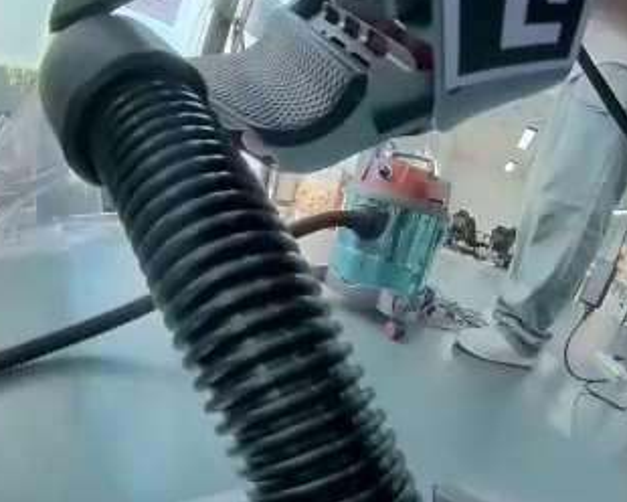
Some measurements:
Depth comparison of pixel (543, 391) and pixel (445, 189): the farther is pixel (445, 189).
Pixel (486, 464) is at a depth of 34cm.
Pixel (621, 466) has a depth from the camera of 32cm.
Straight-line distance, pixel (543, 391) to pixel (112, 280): 114cm.
